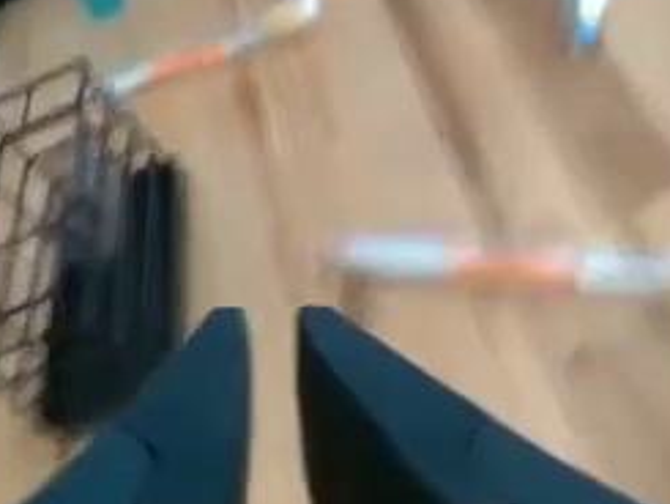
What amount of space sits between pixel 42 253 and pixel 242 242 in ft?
0.468

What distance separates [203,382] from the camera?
0.270ft

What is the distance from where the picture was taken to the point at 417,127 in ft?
1.517

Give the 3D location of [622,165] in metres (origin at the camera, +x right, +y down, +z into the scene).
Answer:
(0.122, -0.038, 0.403)

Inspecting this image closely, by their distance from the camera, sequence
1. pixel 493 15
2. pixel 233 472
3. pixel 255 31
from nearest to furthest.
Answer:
1. pixel 233 472
2. pixel 493 15
3. pixel 255 31

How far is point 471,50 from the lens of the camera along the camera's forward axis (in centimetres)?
47.6

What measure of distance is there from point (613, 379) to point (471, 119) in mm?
153

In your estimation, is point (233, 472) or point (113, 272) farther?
point (113, 272)

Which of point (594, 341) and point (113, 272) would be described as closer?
point (594, 341)

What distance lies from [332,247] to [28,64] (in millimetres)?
357

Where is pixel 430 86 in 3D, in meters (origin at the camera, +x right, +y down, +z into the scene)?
(0.049, -0.088, 0.475)

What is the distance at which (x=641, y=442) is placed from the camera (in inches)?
13.31

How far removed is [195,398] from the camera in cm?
7.9

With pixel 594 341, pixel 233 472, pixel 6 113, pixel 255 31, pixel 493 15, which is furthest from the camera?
pixel 6 113

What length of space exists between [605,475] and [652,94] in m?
0.175

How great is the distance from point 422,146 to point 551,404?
152 mm

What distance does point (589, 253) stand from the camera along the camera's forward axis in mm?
386

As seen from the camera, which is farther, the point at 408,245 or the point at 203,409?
the point at 408,245

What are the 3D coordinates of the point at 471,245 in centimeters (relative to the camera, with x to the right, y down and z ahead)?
(5.9, -0.4, 41.0)

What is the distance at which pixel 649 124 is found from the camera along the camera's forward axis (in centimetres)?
40.9

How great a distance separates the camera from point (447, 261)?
40.6cm

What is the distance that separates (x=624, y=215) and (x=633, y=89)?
6.9 cm

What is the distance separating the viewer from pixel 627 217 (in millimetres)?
388
